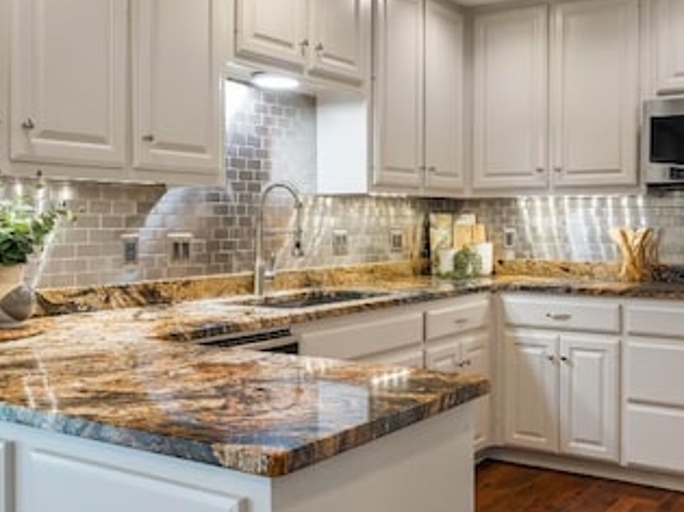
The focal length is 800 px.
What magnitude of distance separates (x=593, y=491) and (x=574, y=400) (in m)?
0.41

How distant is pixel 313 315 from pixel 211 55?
996mm

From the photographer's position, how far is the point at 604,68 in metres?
3.97

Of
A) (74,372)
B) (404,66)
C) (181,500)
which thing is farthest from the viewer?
(404,66)

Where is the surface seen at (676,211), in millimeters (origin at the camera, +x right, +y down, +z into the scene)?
(1718, -229, 4009)

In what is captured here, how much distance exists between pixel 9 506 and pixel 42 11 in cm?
145

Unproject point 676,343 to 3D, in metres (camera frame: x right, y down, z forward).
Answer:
(1.47, 0.39, 3.45)

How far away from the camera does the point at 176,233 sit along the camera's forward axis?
10.4 ft

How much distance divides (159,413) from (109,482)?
0.42ft

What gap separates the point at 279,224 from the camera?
370 centimetres

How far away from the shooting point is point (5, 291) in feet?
7.68

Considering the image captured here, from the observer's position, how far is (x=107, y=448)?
133 centimetres

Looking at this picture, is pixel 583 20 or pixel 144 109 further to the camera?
pixel 583 20

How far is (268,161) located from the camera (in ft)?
11.9

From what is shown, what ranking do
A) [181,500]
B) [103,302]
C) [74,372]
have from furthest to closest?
[103,302], [74,372], [181,500]

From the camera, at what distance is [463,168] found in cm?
441

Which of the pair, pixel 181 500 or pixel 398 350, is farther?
pixel 398 350

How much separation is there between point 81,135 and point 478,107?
8.26 ft

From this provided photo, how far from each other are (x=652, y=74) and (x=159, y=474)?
11.1 feet

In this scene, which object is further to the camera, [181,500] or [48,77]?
[48,77]

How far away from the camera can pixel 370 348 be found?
3.16m

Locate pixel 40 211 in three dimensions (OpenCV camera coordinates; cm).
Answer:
(-97, -15, 265)

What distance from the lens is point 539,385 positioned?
3.82 metres
